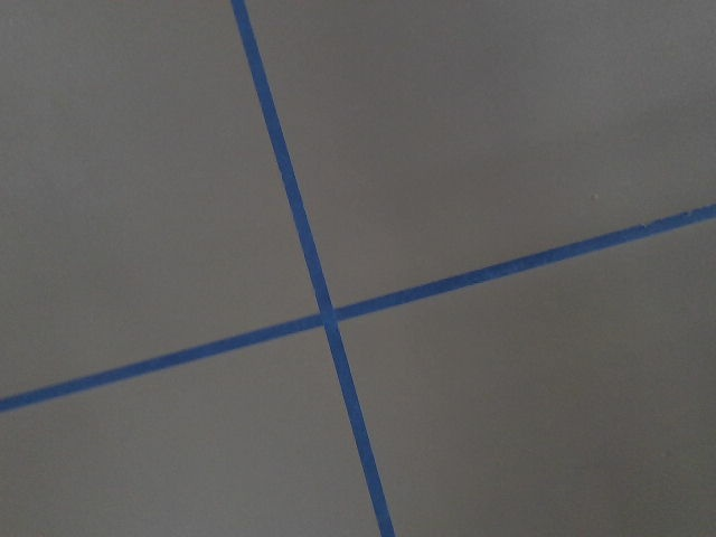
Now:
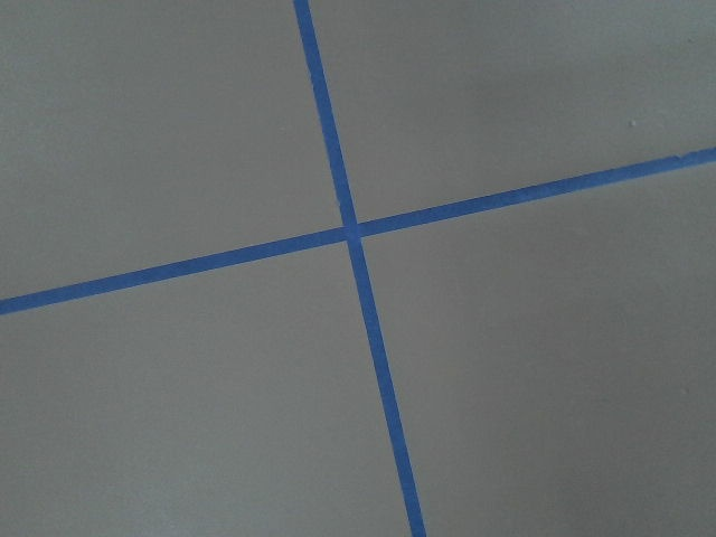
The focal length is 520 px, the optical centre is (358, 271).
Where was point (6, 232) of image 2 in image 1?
[8, 334]
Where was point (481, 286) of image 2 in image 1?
[456, 363]
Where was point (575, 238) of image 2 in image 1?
[545, 312]
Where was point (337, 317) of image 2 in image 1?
[319, 399]
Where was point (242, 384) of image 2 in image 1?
[232, 467]
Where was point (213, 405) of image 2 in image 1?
[206, 488]
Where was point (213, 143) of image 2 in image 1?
[193, 241]
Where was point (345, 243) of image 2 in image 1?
[322, 328]
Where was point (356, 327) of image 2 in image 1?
[337, 408]
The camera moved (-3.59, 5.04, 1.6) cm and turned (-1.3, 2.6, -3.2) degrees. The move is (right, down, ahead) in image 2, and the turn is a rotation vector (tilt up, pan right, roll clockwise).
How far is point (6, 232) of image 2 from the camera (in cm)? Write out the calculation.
In image 1: (8, 334)
Lens distortion: small
Without the rotation = (8, 334) rotated by (1.3, -2.6, 3.2) degrees = (-29, 303)
Disparity in y = 303 − 232 = 71 px
Pixels from centre = 303 − 271 = 32 px
Depth = (focal length × move down − pixels from centre × move ahead) ÷ disparity = (520 × 5.04 − 32 × 1.6) ÷ 71 = (2620.8 − 51.2) ÷ 71 = 2569.6 ÷ 71 = 36.2 cm
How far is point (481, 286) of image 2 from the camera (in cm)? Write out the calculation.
In image 1: (456, 363)
Lens distortion: small
Without the rotation = (456, 363) rotated by (1.3, -2.6, 3.2) degrees = (427, 355)
Disparity in y = 355 − 286 = 69 px
Pixels from centre = 355 − 271 = 84 px
Depth = (focal length × move down − pixels from centre × move ahead) ÷ disparity = (520 × 5.04 − 84 × 1.6) ÷ 69 = (2620.8 − 134.4) ÷ 69 = 2486.4 ÷ 69 = 36.0 cm
